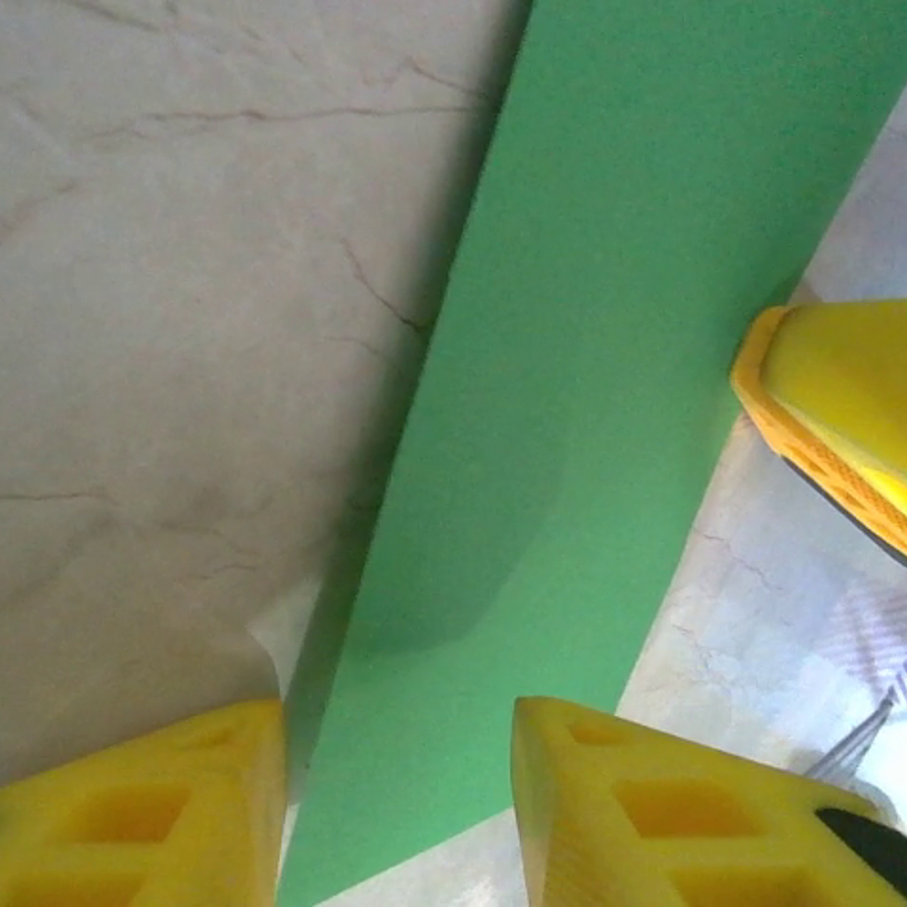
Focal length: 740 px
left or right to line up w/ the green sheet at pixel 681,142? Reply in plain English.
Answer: In this image, the green sheet at pixel 681,142 sits on the gripper's right.
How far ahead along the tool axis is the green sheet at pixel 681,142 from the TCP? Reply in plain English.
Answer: To be level with the green sheet at pixel 681,142, the gripper must still advance 0.039 m.
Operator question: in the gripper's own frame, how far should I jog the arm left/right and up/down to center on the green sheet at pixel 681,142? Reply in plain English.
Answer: The alignment correction needed for the green sheet at pixel 681,142 in the end effector's frame is 0.038 m right and 0.067 m up.
